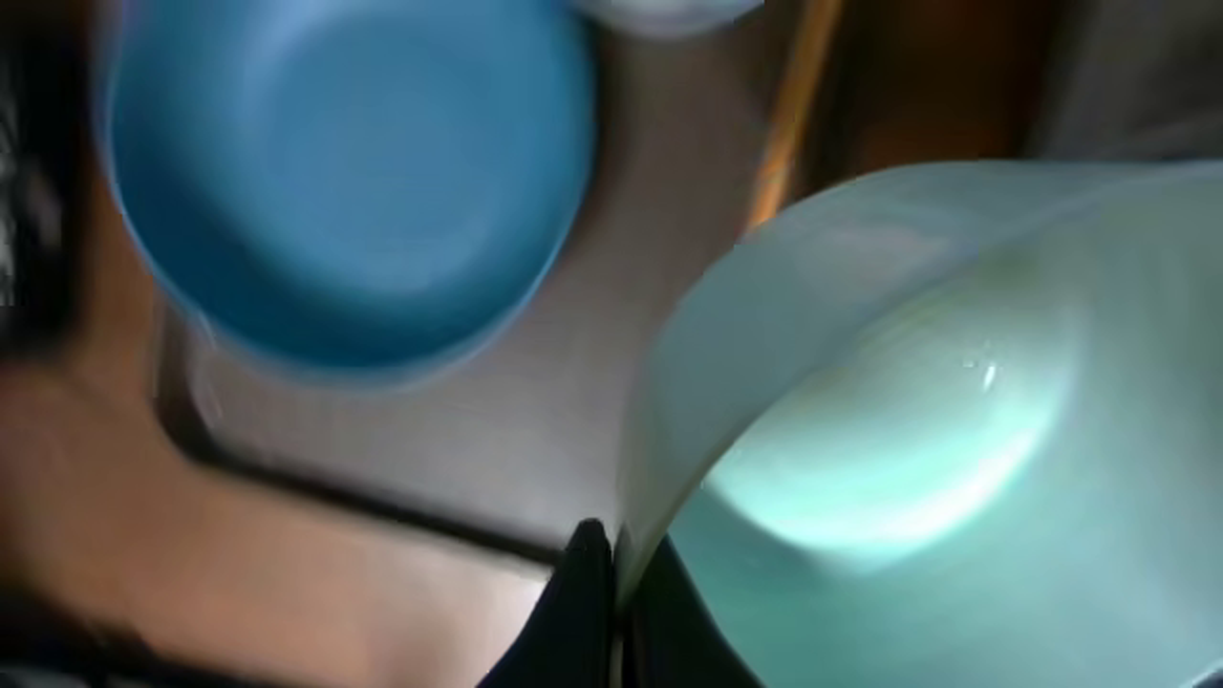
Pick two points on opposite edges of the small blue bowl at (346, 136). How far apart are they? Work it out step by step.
True size ≈ 19.5 cm
Edges: (113, 188), (583, 188)
Size in pixels = 583 − 113 = 470 px
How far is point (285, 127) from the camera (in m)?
0.290
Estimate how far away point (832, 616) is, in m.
0.145
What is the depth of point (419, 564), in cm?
32.5
